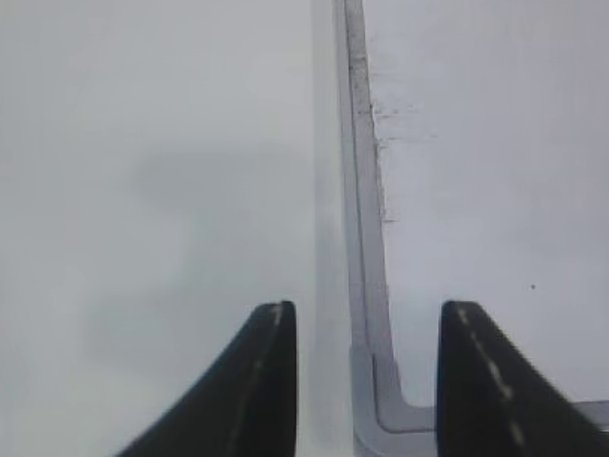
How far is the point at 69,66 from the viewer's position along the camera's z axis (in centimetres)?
45.4

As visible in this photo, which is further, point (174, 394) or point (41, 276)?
point (41, 276)

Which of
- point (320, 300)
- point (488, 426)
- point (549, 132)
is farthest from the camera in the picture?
point (549, 132)

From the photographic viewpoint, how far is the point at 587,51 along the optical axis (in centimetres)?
41.2

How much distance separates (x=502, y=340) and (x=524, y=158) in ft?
0.963

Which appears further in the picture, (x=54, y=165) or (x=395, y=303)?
(x=54, y=165)

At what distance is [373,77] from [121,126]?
0.146m

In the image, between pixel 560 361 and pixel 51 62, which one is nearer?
pixel 560 361

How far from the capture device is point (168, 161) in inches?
15.96

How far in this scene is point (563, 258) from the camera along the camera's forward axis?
34.1 centimetres

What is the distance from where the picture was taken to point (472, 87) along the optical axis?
40.6 centimetres

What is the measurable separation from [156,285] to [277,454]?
10.55 inches

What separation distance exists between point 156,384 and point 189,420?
0.852ft

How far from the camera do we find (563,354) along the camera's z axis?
1.040 feet

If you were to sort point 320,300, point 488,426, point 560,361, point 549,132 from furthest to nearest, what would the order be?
point 549,132
point 320,300
point 560,361
point 488,426

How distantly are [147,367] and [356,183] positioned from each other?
0.134m

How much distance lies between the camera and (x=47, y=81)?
448 mm

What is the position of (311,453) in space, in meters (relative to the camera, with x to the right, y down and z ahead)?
(0.003, 0.091, 0.311)

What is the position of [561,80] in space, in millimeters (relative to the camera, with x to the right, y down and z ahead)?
(145, -83, 402)

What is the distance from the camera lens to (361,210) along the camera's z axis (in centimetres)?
37.0

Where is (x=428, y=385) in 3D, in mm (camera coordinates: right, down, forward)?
(53, 66, 317)

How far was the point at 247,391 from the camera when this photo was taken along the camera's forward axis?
0.297ft

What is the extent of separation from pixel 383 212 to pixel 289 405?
26.1 centimetres
